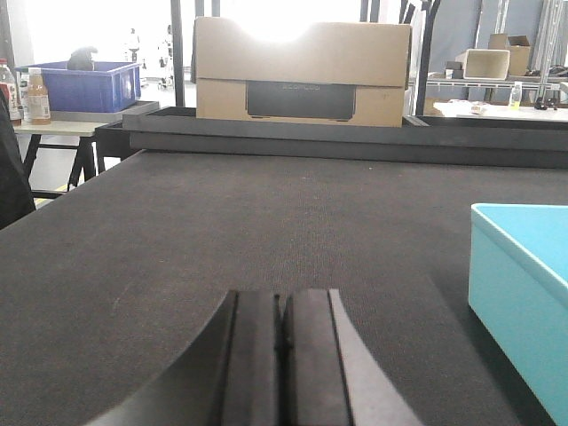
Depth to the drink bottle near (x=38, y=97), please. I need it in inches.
60 inches
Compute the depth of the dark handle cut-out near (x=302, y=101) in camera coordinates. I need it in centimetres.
102 centimetres
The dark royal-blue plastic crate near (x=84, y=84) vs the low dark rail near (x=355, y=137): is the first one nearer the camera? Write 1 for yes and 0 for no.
0
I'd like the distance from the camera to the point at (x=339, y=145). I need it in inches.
40 inches
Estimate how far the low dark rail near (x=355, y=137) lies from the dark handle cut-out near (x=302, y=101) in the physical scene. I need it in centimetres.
15 centimetres
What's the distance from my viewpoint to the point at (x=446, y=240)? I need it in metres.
0.60 metres
